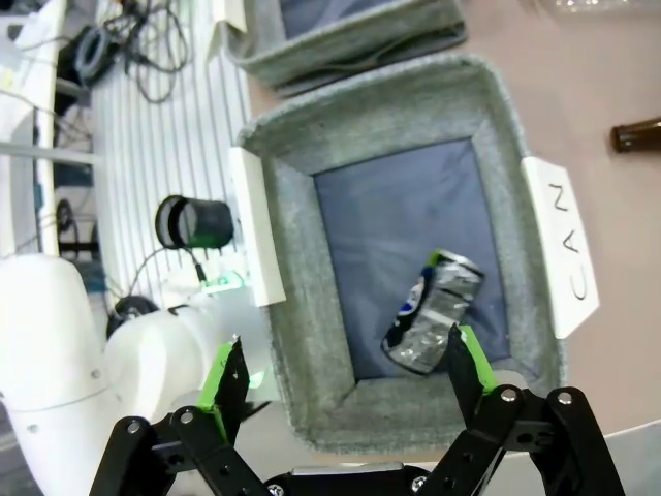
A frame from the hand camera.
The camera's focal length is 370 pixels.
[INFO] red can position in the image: not in the image
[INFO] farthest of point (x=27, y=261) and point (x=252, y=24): point (x=252, y=24)
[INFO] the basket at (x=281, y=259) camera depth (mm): 341
